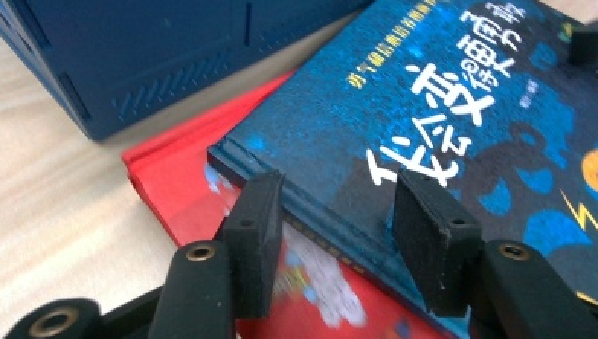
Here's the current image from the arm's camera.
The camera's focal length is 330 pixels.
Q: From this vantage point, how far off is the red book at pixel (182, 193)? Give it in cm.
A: 11.1
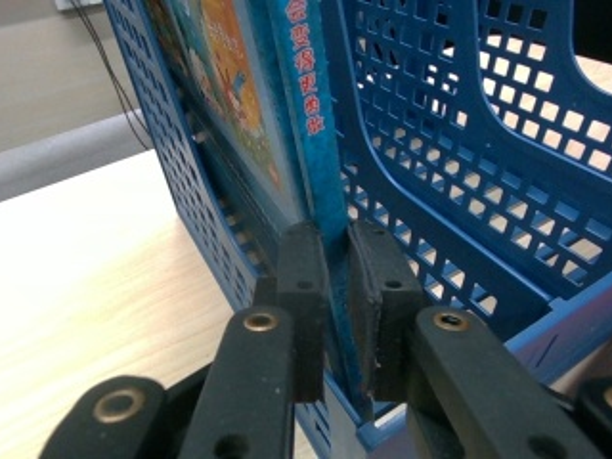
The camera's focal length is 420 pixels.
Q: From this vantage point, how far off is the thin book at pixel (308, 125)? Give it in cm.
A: 8.8
